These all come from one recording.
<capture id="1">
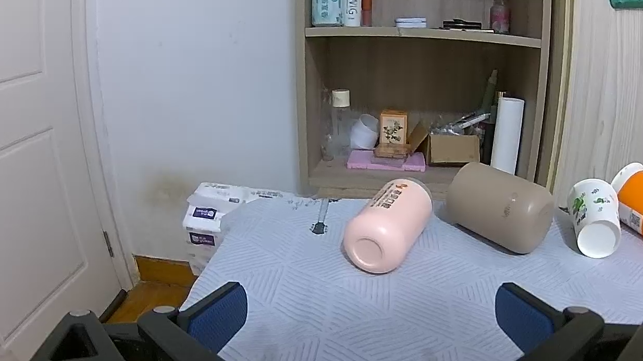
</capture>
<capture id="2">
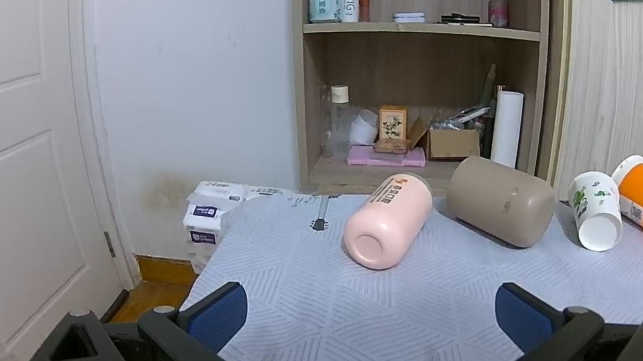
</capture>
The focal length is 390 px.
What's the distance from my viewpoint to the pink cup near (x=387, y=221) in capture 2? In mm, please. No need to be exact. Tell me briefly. Roughly 339 millimetres from the viewpoint.
